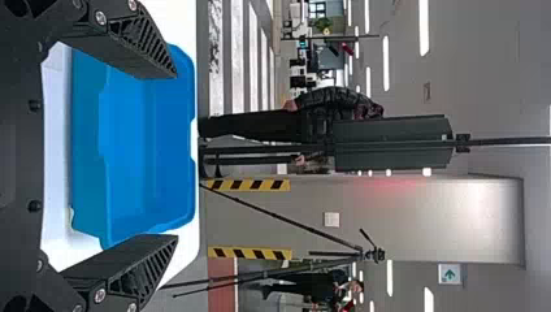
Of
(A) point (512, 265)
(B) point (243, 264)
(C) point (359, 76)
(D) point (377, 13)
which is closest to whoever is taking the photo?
(A) point (512, 265)

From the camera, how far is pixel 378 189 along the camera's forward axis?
8.040 ft

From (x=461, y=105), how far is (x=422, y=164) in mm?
2066

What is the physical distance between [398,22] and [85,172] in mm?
6786

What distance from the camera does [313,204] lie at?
2.534 meters

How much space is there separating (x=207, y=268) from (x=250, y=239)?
0.509 m

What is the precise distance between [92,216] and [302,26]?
7.917 metres

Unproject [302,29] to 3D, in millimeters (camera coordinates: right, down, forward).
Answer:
(586, -3314, 7431)

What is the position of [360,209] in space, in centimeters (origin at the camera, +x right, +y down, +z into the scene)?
(70.6, 48.5, 247.0)

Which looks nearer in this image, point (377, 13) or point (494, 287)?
point (494, 287)

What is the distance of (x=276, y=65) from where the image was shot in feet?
22.942

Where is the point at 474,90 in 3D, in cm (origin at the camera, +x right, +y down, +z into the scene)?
(212.1, -70.0, 304.3)

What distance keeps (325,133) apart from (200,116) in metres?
1.153

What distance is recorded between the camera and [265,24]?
5.628 metres

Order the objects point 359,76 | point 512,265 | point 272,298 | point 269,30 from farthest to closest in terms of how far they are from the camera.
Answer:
1. point 359,76
2. point 269,30
3. point 272,298
4. point 512,265

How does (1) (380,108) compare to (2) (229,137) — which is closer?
(1) (380,108)

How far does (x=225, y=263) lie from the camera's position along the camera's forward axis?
2.703 meters

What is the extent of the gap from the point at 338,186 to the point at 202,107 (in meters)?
1.449

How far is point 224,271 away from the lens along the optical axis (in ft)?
8.879

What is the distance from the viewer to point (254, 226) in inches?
102.65

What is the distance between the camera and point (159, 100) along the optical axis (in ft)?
1.816

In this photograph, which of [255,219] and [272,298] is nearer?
[255,219]

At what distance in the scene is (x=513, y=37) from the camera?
8.128 ft
